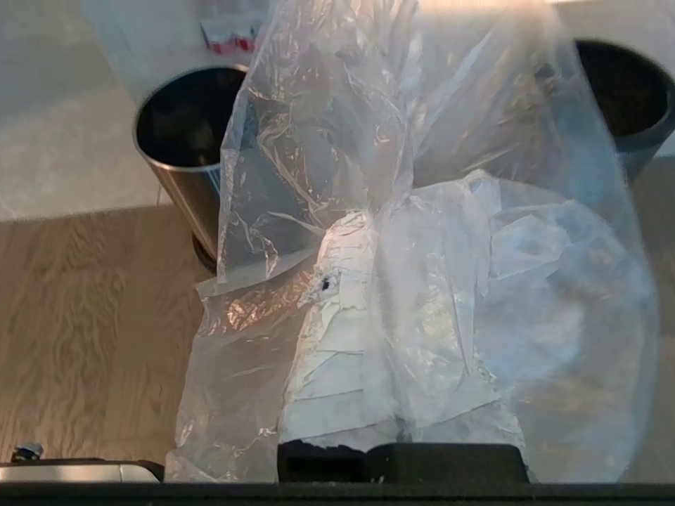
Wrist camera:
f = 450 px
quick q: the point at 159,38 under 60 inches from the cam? Yep.
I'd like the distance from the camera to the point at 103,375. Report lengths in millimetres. Approx. 747 millimetres.
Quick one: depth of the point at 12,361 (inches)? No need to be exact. Approx. 30 inches.
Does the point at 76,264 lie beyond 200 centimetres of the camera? Nope.
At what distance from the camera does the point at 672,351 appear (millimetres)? Approx. 736 millimetres.
